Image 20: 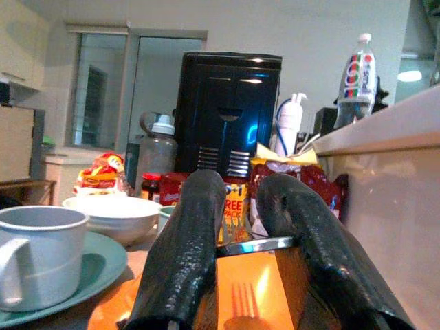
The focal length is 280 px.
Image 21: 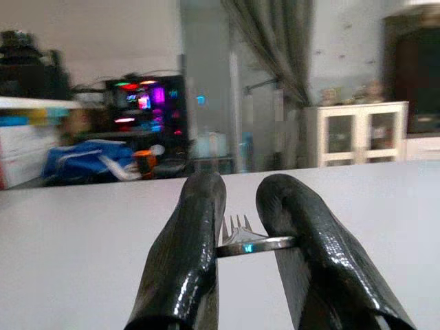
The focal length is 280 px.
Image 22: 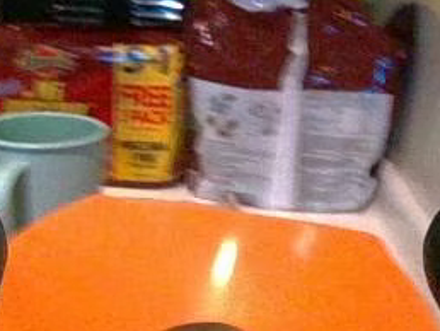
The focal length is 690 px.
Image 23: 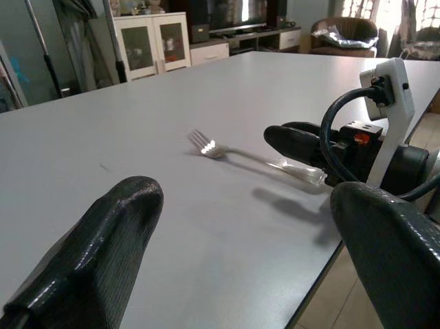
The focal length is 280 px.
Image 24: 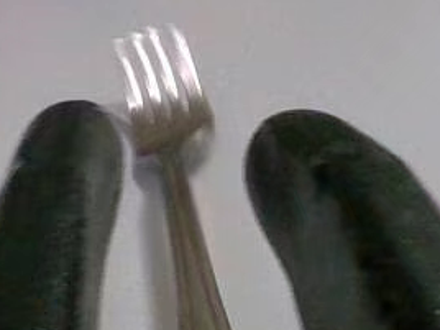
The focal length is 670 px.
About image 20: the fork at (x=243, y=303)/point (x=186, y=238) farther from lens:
The fork at (x=243, y=303).
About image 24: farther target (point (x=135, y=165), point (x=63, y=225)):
Point (x=135, y=165).
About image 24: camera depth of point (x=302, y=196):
86 millimetres.
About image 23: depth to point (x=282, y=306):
182 millimetres.
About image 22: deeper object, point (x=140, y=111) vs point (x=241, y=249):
Point (x=140, y=111).
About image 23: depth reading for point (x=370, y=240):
79 millimetres.
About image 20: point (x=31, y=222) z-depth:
294 millimetres.
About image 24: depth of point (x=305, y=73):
231 millimetres.
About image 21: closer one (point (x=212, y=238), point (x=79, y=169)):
Point (x=212, y=238).
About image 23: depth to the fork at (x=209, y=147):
386 millimetres.
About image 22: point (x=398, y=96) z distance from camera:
539 millimetres.
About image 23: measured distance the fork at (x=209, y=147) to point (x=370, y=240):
316 millimetres.
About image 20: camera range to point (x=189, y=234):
62 millimetres.
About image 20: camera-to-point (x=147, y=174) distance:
615 millimetres.
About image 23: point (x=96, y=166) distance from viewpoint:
365 millimetres.
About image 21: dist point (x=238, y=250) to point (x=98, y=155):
1029 millimetres.
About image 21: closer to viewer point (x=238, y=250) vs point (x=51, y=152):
Point (x=238, y=250).
